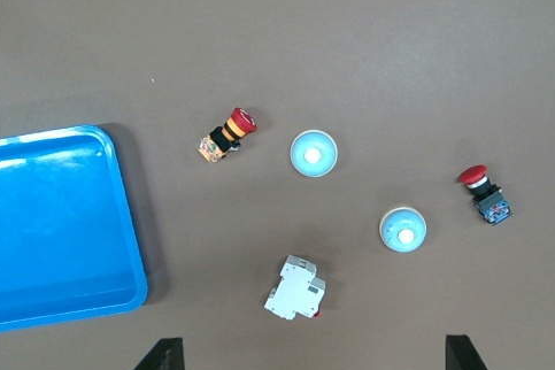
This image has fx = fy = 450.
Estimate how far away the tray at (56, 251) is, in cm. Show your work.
True size ≈ 25.8 cm
Edge pixels: (33, 134), (62, 320)
Apparent size = √((62 - 33)² + (320 - 134)²) = 188 px
Depth = focal length × true size / apparent size = 450 × 25.8 / 188 = 61.8 cm
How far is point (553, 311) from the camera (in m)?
0.641
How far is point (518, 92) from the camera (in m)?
0.593
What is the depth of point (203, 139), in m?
0.582
